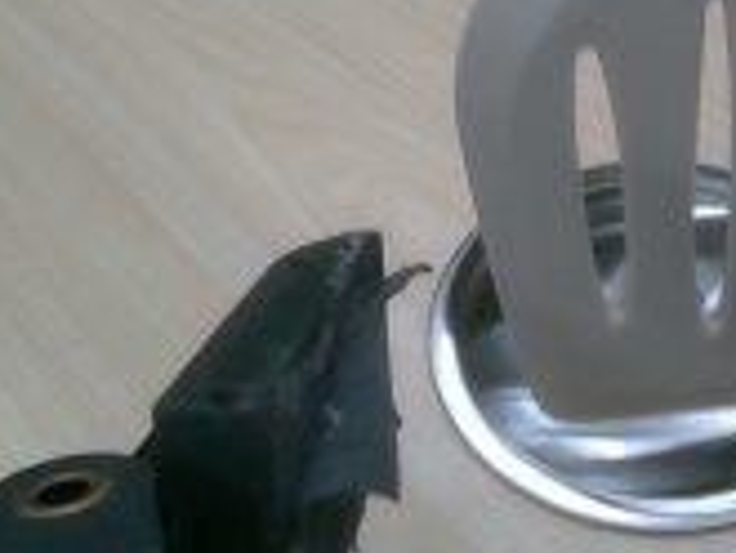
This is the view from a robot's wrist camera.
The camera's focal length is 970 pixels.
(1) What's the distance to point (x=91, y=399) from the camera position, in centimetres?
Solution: Around 33.0 centimetres
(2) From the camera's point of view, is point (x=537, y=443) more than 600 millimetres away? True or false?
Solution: False
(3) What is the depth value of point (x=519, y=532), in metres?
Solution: Around 0.269 metres
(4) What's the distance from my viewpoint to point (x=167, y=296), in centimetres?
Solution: Around 35.2 centimetres
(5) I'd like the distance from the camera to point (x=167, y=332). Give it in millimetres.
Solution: Around 342 millimetres
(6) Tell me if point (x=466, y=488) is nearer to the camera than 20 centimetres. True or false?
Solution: False
